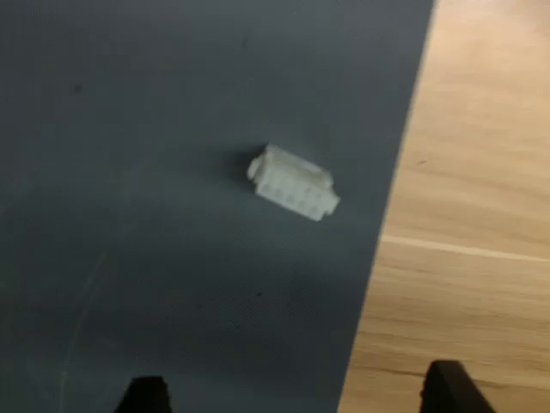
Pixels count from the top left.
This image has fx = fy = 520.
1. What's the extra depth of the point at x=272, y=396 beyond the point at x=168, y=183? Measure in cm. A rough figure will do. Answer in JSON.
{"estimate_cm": 3}
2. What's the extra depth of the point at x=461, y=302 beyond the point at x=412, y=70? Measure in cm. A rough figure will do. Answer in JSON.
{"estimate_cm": 3}
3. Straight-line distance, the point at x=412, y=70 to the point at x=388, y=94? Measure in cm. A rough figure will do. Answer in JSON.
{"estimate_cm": 1}
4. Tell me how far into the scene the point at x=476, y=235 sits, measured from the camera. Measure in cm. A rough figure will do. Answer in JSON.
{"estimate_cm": 20}
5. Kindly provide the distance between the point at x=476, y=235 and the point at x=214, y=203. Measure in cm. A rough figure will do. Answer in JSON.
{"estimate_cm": 10}
